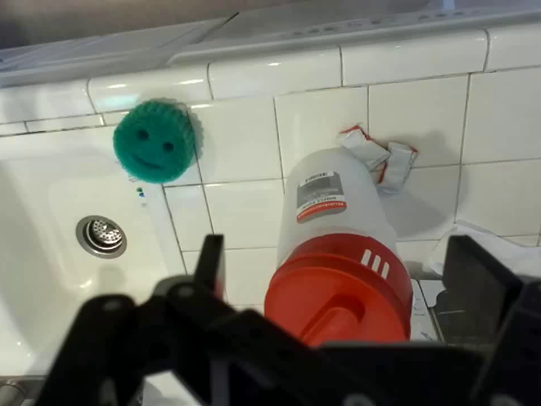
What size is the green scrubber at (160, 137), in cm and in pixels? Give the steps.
Physical span ≈ 10.7 cm
Endpoints: (127, 171), (188, 110)
Span in pixels = √((188 − 127)² + (171 − 110)²) = 86 px
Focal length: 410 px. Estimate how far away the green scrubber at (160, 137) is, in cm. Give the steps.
Depth = focal length × physical span / span in pixels = 410 × 10.7 / 86 = 51.0 cm
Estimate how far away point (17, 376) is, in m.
0.870
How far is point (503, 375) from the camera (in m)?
0.076
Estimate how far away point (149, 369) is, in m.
0.113
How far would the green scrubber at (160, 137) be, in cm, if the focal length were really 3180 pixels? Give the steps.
Depth = focal length × physical span / span in pixels = 3180 × 10.7 / 86 = 395.7 cm
